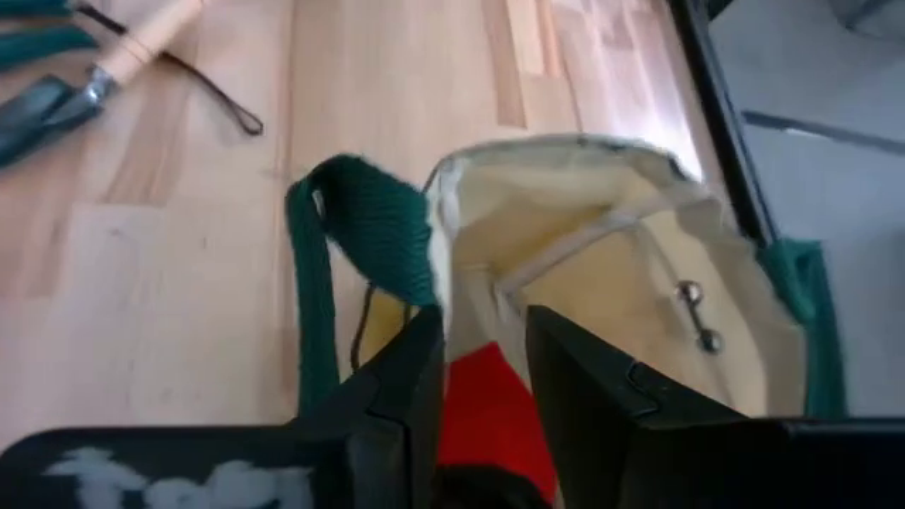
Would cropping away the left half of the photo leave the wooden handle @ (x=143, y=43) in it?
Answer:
no
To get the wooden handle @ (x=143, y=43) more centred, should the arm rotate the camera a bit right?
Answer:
no
